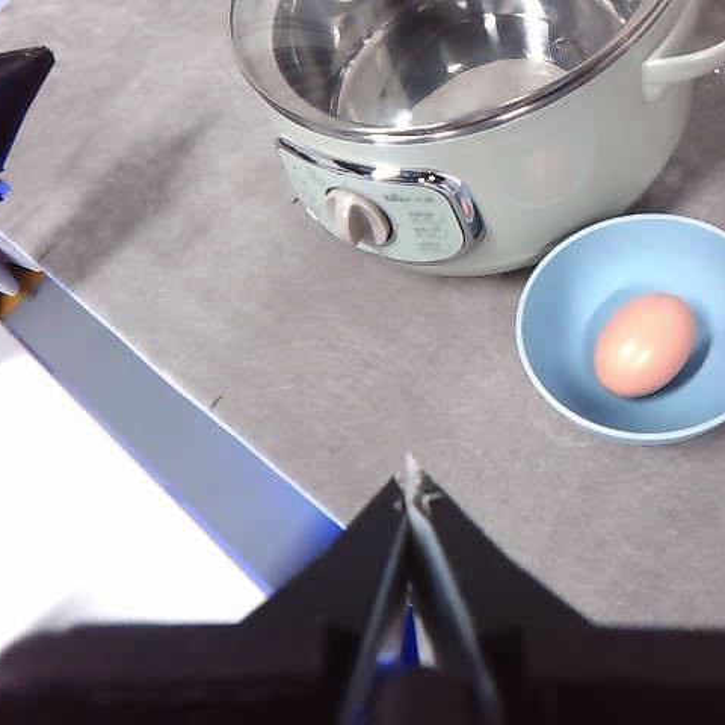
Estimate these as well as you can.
Operator: Which side of the egg at <647, 340>, left or right in the image, would need padding to protect it from a sideways knock against the lid?
Robot: left
Operator: Rotate this image 180 degrees: would the lid then appear higher than the egg at <647, 340>?
Robot: no
Operator: If the robot must leave behind whichever item appears nearer the top of the photo, which of the lid or the egg at <647, 340> does it take?
Robot: the egg
Operator: Suppose the egg at <647, 340> leans over sideways onto the lid. Which side of the egg at <647, 340> should be propped, right or left, camera's view?
Robot: left
